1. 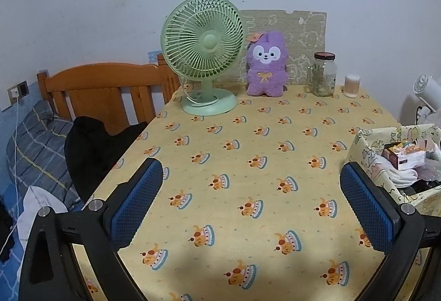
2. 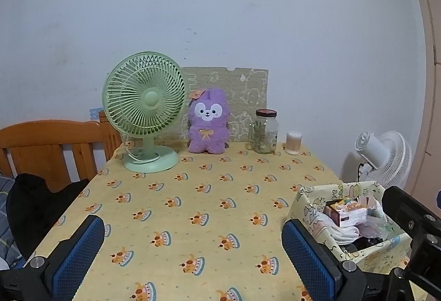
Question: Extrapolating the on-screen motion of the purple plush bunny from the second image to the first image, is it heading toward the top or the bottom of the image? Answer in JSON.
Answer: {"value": "the top"}

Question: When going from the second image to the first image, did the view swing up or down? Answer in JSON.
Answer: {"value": "down"}

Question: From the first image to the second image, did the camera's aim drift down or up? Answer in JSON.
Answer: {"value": "up"}

